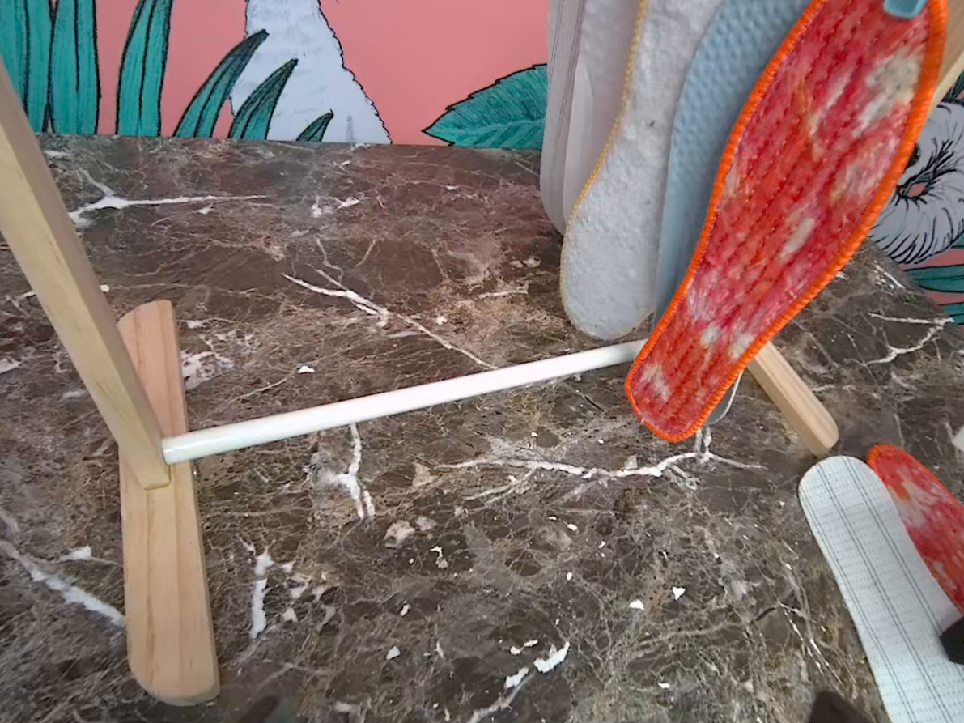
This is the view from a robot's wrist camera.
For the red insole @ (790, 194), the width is 7 centimeters.
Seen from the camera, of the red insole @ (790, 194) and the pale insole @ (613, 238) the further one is the pale insole.
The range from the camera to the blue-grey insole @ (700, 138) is 28 centimeters.
